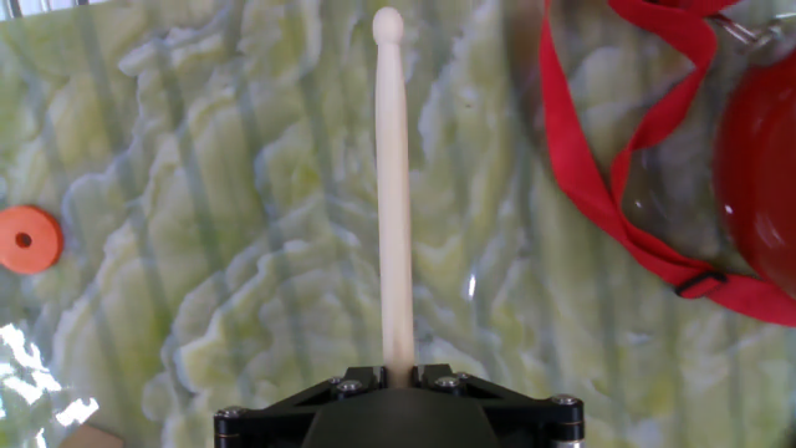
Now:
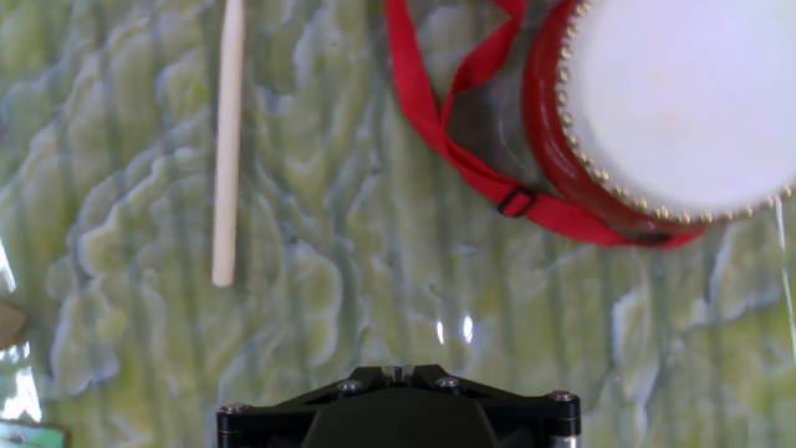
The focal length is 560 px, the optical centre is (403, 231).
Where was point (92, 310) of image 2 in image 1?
[200, 430]
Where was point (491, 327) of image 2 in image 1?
[664, 424]
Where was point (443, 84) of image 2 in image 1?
[605, 145]
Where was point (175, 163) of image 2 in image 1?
[286, 259]
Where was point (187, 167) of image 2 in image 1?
[300, 262]
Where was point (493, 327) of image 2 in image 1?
[665, 424]
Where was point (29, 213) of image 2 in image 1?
[113, 327]
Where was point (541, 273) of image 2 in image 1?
[722, 358]
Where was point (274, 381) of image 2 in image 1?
out of view
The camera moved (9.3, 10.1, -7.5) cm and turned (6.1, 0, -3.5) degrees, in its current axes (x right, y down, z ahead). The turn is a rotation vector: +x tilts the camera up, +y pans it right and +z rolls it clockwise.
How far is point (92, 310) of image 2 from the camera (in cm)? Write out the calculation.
In image 1: (200, 430)
Lens distortion: small
With the camera's turn undone = (200, 430) rotated by (-6.1, 0, 3.5) degrees = (177, 486)
Shift in y = 486 − 310 = 176 px
Pixels from centre = 486 − 231 = 255 px
Depth = (focal length × move down − pixels from centre × move ahead) ÷ shift = (560 × 10.1 − 255 × (-7.5)) ÷ 176 = (5656 − (-1912.5)) ÷ 176 = 7568.5 ÷ 176 = 43.0 cm
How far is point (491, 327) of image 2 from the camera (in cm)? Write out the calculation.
In image 1: (664, 424)
Lens distortion: small
With the camera's turn undone = (664, 424) rotated by (-6.1, 0, 3.5) degrees = (661, 510)
Shift in y = 510 − 327 = 183 px
Pixels from centre = 510 − 231 = 279 px
Depth = (focal length × move down − pixels from centre × move ahead) ÷ shift = (560 × 10.1 − 279 × (-7.5)) ÷ 183 = (5656 − (-2092.5)) ÷ 183 = 7748.5 ÷ 183 = 42.3 cm
